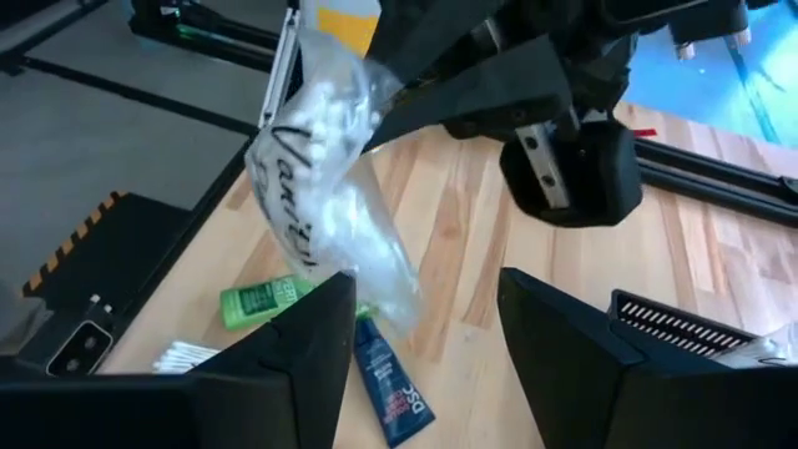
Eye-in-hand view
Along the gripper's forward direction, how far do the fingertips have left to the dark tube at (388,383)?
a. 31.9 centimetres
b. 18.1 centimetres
b
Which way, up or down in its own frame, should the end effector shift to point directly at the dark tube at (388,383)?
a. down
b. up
a
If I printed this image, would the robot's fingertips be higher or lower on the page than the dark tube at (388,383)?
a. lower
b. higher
b
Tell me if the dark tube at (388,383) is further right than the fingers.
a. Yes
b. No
b
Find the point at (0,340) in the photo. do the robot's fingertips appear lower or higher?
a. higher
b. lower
a
